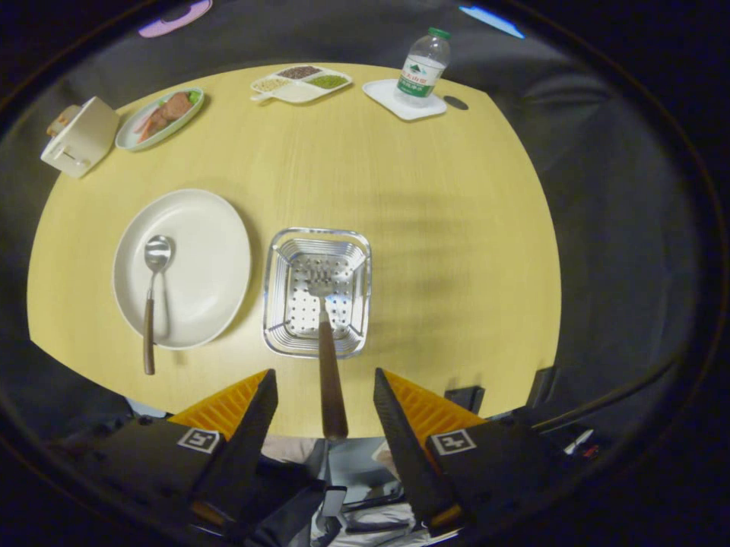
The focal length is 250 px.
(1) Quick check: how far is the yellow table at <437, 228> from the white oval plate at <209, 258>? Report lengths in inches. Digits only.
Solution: 11.3
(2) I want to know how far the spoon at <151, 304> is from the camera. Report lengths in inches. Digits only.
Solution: 8.3
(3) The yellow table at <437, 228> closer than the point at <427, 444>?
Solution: no
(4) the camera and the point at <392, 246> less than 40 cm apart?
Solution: yes
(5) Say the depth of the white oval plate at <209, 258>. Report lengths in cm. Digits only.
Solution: 25.2
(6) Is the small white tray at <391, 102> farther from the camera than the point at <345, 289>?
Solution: yes
